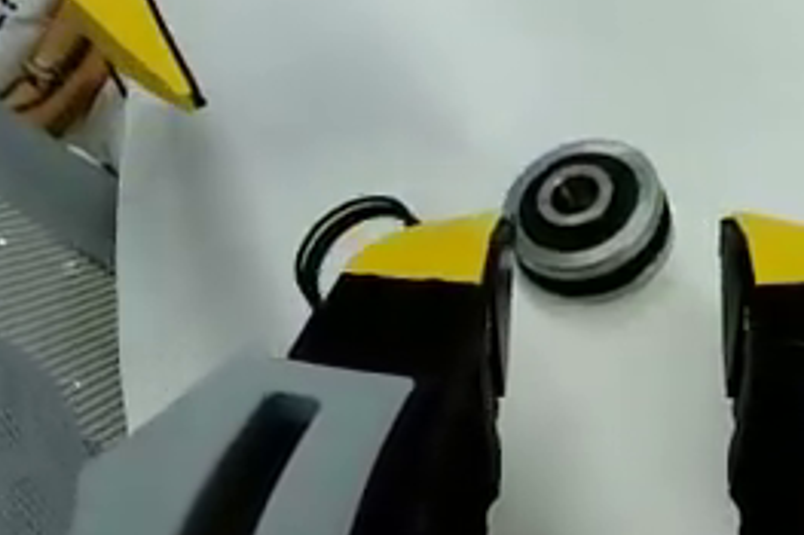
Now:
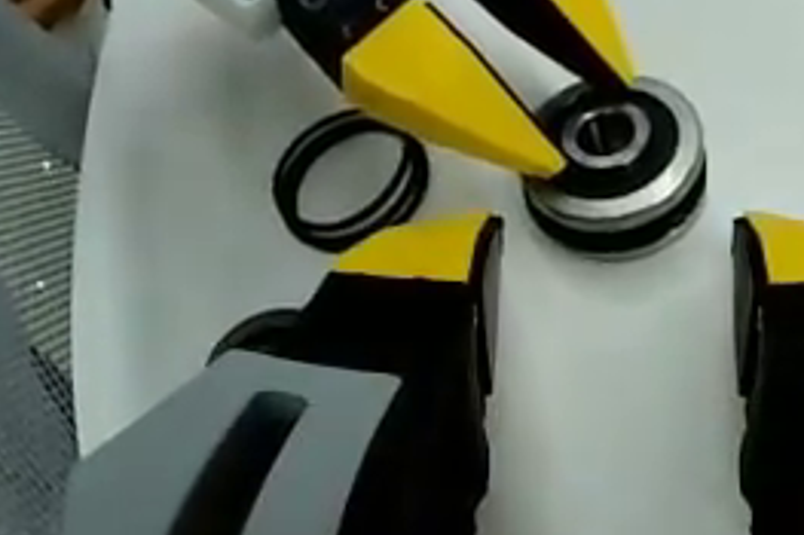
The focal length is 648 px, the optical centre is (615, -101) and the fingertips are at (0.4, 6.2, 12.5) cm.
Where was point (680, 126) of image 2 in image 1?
[640, 182]
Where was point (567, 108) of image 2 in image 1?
[540, 176]
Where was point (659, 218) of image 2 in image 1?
[630, 262]
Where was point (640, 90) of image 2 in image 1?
[603, 152]
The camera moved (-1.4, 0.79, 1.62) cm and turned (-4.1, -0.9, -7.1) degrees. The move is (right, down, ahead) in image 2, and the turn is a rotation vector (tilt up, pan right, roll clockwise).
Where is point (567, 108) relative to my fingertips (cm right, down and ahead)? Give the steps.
Same point in image 1: (540, 176)
Lens distortion: too large to triangulate
Depth ≈ 14.3 cm
Right of the camera ≈ -1.1 cm
Down from the camera ≈ 4.8 cm
From the fingertips = (right, down, depth) − fingertips = (-1.1, 4.8, 14.3) − (0.4, 6.2, 12.5) = (-1.5, -1.4, 1.8) cm
Between the fingers? no
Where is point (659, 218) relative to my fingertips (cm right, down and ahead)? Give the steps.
Same point in image 1: (630, 262)
Lens distortion: too large to triangulate
Depth ≈ 12.3 cm
Right of the camera ≈ 0.9 cm
Down from the camera ≈ 6.6 cm
From the fingertips = (right, down, depth) − fingertips = (0.9, 6.6, 12.3) − (0.4, 6.2, 12.5) = (0.5, 0.4, -0.2) cm
Between the fingers? yes
